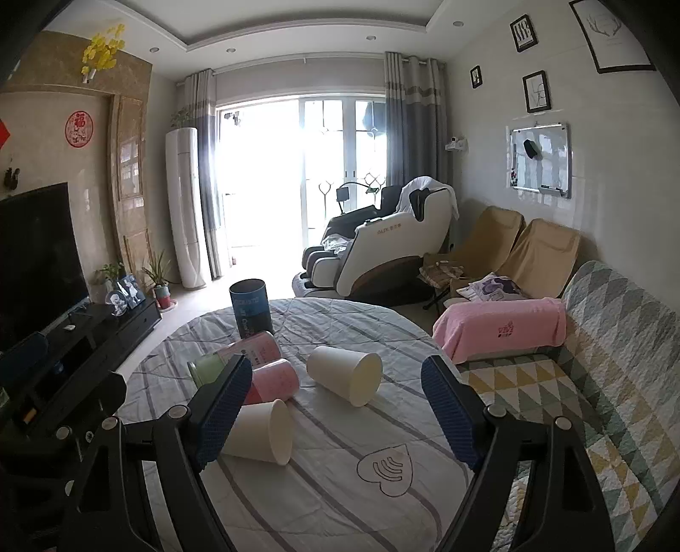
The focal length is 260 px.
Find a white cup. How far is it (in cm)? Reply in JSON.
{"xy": [352, 374], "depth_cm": 29.7}
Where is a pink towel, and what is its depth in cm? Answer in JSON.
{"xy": [485, 326], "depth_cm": 81.7}
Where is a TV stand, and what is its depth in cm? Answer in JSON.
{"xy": [114, 340], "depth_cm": 127.5}
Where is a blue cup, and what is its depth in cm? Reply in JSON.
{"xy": [249, 299], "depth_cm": 41.4}
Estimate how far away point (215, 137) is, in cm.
234.4
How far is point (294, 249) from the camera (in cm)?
321.0
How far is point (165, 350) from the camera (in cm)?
42.1
